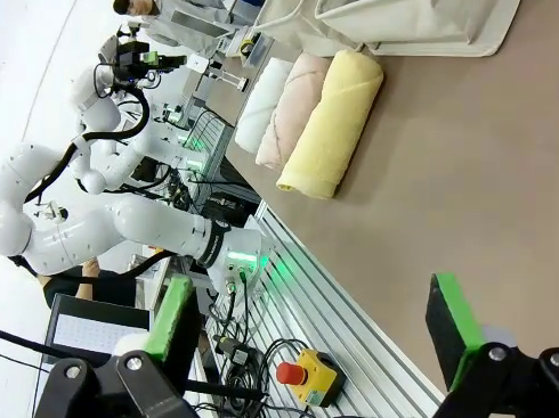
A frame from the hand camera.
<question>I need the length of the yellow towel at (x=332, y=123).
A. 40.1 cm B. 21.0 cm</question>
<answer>B</answer>
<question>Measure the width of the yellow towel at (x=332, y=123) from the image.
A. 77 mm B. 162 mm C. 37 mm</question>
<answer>A</answer>
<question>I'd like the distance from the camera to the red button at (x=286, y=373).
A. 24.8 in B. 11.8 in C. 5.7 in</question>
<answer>A</answer>
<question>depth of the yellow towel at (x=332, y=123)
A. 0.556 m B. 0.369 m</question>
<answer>A</answer>
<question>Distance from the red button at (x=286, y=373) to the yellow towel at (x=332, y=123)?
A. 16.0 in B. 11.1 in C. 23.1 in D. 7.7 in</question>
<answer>A</answer>
